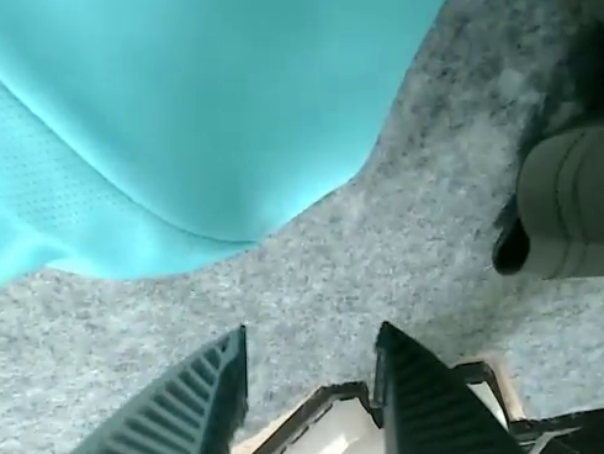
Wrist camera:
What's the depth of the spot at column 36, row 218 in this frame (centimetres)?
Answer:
Maybe 10.8 cm.
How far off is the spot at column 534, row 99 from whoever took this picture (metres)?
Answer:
I'd estimate 0.146 m.
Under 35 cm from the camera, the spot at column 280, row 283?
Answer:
Yes.
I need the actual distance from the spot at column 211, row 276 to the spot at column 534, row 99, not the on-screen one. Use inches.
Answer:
It's about 3.9 in.
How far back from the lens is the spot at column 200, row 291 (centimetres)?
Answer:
That's 16.4 cm.
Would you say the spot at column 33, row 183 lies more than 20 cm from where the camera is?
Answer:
No.
